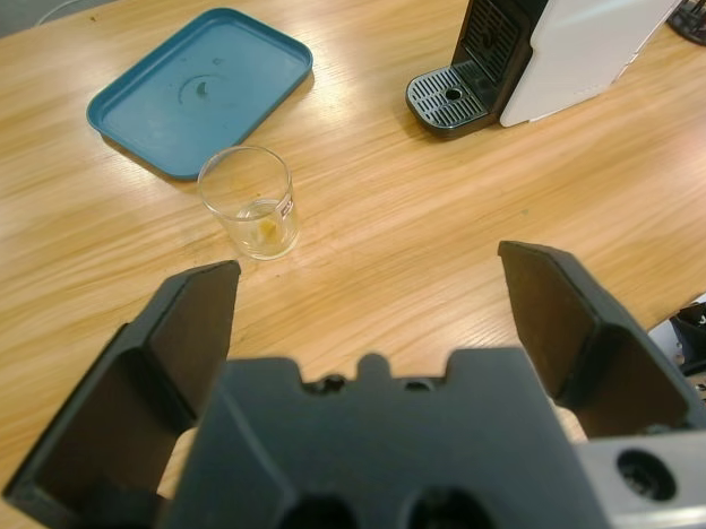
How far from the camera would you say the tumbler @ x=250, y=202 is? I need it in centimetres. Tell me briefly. The depth is 36.7 cm.
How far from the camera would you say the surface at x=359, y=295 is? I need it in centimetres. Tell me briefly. The depth is 33.0 cm.
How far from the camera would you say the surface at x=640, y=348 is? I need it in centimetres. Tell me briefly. The depth is 6.3 cm.
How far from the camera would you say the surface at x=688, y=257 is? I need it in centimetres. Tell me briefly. The depth is 35.5 cm.
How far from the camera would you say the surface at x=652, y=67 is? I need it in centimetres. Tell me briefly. The depth is 47.2 cm.
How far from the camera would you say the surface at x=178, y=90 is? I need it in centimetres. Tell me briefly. The depth is 41.9 cm.
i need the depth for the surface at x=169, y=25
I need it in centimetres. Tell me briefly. 46.3 cm, roughly.
